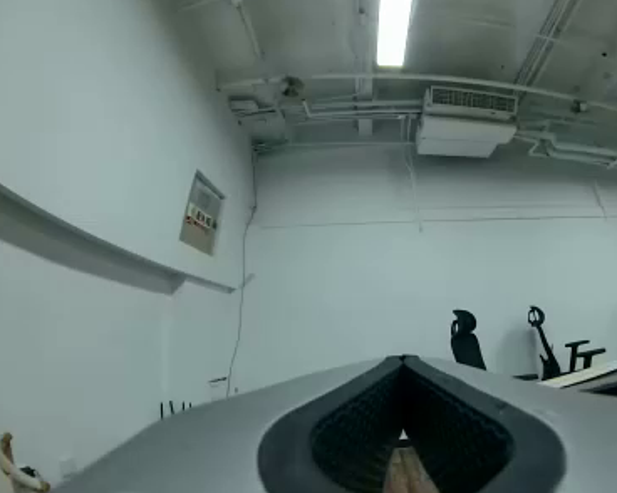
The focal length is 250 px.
Prompt: Which is farther from the spot the photo was taken from, the point at (284, 290) or the point at (341, 41)? Format: JSON
Response: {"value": "point at (284, 290)"}

Prompt: Which is farther from the spot the photo was taken from, the point at (394, 198) or the point at (247, 51)? Format: JSON
Response: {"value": "point at (394, 198)"}

Prompt: distance from camera to the point at (599, 331), in metres? Format: JSON
Response: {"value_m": 1.37}

Prompt: The point at (530, 227): less than 1 m from camera? Format: JSON
Response: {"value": false}

